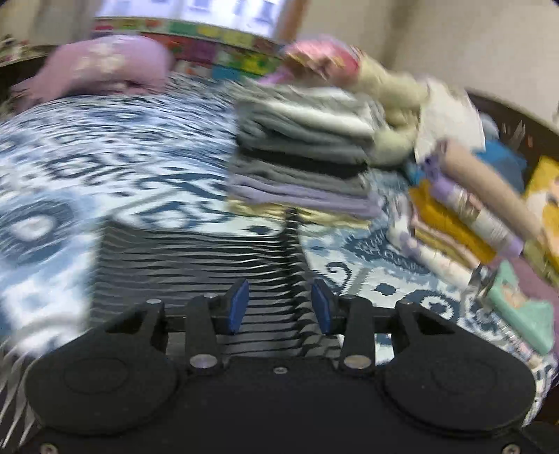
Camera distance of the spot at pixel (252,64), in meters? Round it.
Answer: 1.36
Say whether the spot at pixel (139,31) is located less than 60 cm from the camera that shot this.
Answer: no
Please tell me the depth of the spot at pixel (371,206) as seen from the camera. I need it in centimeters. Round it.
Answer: 45
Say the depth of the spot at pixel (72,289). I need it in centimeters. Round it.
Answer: 19
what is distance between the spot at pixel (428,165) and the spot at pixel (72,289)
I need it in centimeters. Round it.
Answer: 58
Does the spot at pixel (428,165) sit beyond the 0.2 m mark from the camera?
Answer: yes
